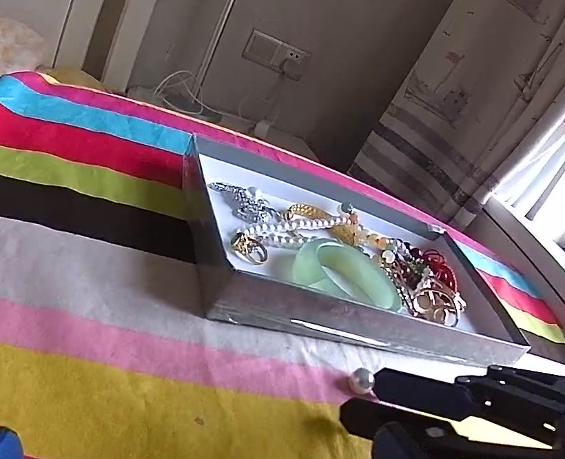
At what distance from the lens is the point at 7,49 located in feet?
2.302

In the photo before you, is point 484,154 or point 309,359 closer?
point 309,359

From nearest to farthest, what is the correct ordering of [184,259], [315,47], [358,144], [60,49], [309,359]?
[309,359] → [184,259] → [60,49] → [315,47] → [358,144]

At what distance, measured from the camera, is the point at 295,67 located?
1.121 meters

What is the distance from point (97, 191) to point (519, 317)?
1.607 feet

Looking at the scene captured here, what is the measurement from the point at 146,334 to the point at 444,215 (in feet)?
2.511

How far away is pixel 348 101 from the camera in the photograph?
1.206 m

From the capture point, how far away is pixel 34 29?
0.855 m

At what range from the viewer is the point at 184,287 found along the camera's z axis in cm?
21.3

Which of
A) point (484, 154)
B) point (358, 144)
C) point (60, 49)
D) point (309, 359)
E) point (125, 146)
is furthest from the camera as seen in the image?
point (358, 144)

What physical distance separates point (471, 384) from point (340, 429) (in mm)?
70

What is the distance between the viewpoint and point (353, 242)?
0.338 metres

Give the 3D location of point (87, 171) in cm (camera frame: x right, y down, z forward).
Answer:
(-13.0, -4.3, 26.7)

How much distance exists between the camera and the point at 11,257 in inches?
6.75

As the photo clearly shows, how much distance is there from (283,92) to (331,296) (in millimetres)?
1028

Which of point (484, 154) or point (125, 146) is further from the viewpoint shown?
point (484, 154)

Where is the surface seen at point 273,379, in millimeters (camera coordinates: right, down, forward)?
(-3, 69, 188)

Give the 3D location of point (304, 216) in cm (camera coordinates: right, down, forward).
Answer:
(1.8, -1.1, 34.7)

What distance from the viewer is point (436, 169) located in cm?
95.4

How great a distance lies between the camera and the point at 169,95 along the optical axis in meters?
0.998

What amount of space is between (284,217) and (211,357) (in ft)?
0.544

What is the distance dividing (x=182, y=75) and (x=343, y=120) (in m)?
0.483

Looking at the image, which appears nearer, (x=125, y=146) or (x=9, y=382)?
(x=9, y=382)
